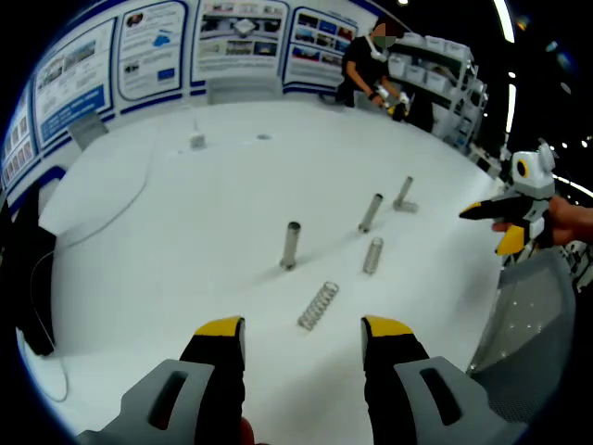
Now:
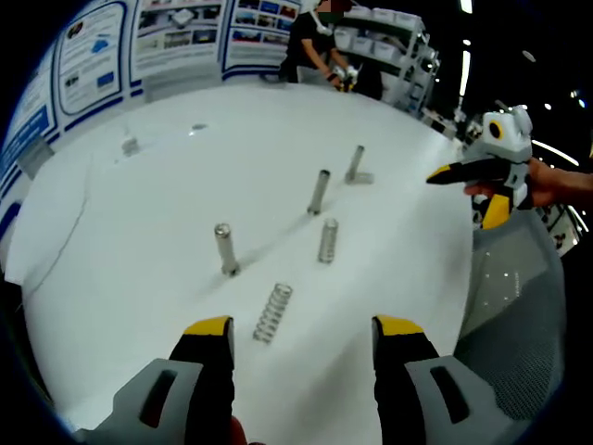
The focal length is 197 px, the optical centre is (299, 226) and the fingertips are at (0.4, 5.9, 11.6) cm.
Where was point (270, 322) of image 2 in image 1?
[314, 313]
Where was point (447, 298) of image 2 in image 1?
[466, 323]
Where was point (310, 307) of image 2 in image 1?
[351, 307]
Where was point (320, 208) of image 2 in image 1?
[369, 227]
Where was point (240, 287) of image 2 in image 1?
[293, 281]
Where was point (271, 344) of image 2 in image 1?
[313, 332]
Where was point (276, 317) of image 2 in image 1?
[320, 310]
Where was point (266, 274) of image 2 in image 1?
[317, 274]
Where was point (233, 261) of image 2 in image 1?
[292, 257]
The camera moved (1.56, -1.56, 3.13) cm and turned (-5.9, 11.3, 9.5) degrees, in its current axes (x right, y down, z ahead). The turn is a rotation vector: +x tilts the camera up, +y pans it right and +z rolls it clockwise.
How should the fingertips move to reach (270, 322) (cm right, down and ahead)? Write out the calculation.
Same point in image 1: (314, 313)
Lens distortion: too large to triangulate
Depth by eye ~ 14.6 cm
Right of the camera ~ -2.4 cm
Down from the camera ~ 7.8 cm
From the fingertips = (right, down, depth) - fingertips = (-2.4, 7.8, 14.6) - (0.4, 5.9, 11.6) = (-2.8, 1.9, 3.0) cm
If I closed now, would that point be between the fingertips? no
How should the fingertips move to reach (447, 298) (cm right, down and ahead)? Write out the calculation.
Same point in image 1: (466, 323)
Lens distortion: too large to triangulate
Depth by eye ~ 18.4 cm
Right of the camera ~ 18.6 cm
Down from the camera ~ 9.1 cm
From the fingertips = (right, down, depth) - fingertips = (18.6, 9.1, 18.4) - (0.4, 5.9, 11.6) = (18.2, 3.2, 6.8) cm
If I closed now, would that point be between the fingertips? no
